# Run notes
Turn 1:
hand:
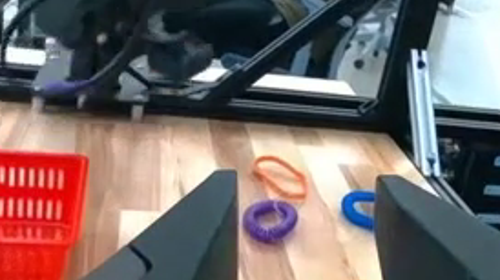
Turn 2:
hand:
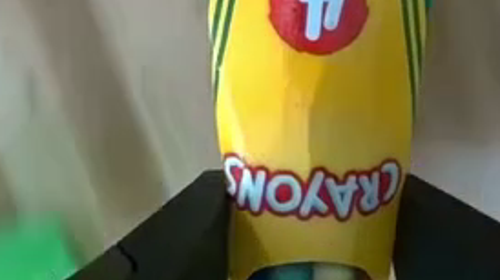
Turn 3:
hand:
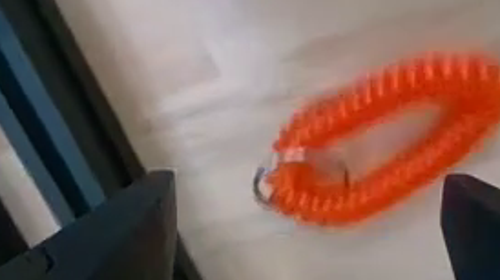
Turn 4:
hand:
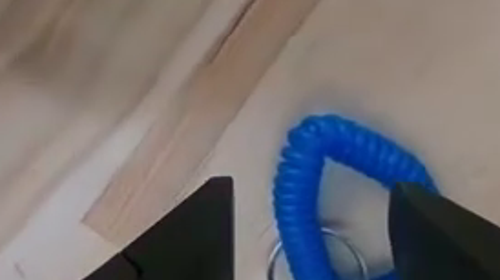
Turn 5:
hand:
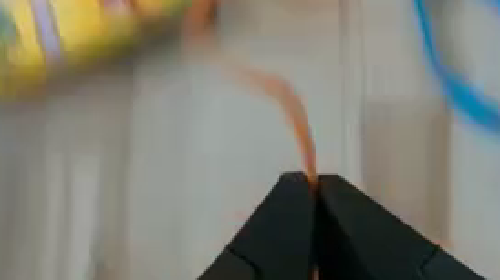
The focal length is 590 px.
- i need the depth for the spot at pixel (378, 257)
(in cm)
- 7.3 centimetres
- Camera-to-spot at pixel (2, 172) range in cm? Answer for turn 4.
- 14.4 centimetres
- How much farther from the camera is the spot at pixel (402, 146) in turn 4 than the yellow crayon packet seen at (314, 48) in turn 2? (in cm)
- 6.2 centimetres
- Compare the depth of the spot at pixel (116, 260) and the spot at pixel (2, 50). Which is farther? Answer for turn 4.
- the spot at pixel (2, 50)
